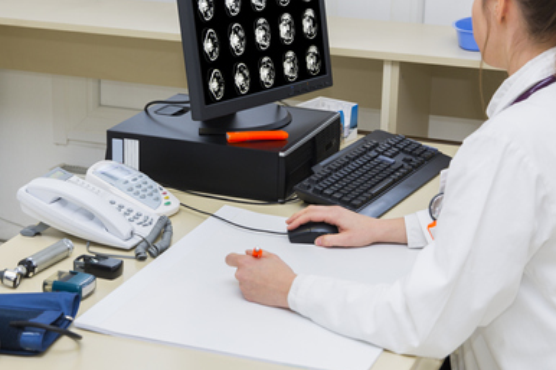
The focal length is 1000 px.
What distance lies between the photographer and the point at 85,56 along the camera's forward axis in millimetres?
2834

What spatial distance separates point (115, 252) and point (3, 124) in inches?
66.4

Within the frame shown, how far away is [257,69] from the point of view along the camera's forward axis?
1.90 meters

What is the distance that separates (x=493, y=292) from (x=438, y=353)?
0.12m

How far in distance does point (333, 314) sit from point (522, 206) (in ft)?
0.92

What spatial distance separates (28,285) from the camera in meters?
1.42

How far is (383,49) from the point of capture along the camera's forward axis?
2269 mm

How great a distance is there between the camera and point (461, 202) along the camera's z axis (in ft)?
3.88

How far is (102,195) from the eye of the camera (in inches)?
63.2

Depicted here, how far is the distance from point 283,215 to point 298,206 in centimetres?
6

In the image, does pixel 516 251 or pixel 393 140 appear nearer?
pixel 516 251

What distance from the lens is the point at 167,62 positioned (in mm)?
2750

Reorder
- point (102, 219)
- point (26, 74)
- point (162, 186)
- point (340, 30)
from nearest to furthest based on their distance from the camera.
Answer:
point (102, 219), point (162, 186), point (340, 30), point (26, 74)

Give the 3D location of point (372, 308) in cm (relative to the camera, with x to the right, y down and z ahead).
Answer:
(12, 16, 126)

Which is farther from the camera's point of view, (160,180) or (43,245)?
(160,180)

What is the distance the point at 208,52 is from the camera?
178cm

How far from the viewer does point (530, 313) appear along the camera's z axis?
125 cm

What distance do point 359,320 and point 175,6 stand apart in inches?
62.8

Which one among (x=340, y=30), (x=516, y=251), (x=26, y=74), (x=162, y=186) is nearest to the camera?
(x=516, y=251)

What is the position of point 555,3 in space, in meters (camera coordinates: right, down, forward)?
(0.35, -0.23, 1.28)

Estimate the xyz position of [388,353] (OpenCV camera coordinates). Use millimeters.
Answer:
(138, 212, 1269)

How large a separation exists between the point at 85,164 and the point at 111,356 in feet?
6.12

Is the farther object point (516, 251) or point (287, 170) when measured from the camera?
point (287, 170)
